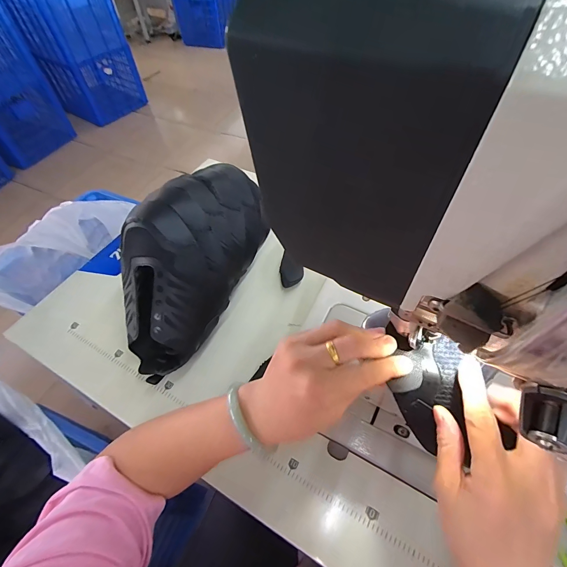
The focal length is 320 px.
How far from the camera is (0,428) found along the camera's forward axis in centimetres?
65.9

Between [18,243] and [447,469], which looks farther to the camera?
[18,243]

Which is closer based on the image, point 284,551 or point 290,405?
point 290,405

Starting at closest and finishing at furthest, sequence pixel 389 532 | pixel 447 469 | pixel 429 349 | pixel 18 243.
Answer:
pixel 447 469 < pixel 429 349 < pixel 389 532 < pixel 18 243

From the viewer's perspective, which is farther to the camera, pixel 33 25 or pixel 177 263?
pixel 33 25

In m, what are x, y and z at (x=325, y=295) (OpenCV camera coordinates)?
(0.064, 0.018, 0.498)

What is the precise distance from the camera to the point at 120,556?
0.244 meters

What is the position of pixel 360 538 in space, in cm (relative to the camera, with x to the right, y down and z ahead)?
(8.3, 27.5, 34.9)

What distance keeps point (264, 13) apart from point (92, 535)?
33.9 cm

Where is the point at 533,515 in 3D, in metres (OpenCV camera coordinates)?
(0.148, 0.137, 0.191)

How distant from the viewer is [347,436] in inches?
15.86

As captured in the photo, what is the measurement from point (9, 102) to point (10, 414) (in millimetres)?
2213

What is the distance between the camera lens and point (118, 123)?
7.915 ft

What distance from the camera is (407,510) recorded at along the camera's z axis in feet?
1.160

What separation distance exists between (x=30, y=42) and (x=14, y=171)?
0.758m

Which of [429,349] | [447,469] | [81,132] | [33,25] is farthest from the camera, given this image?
[81,132]

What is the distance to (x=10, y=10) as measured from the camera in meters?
1.754

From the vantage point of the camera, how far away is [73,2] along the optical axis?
76.54 inches

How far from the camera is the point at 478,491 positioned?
206 millimetres

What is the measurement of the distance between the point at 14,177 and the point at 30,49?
0.753 meters

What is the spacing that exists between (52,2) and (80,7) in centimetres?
17.2

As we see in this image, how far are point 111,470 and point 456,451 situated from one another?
298 mm

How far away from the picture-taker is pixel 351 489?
1.233 feet
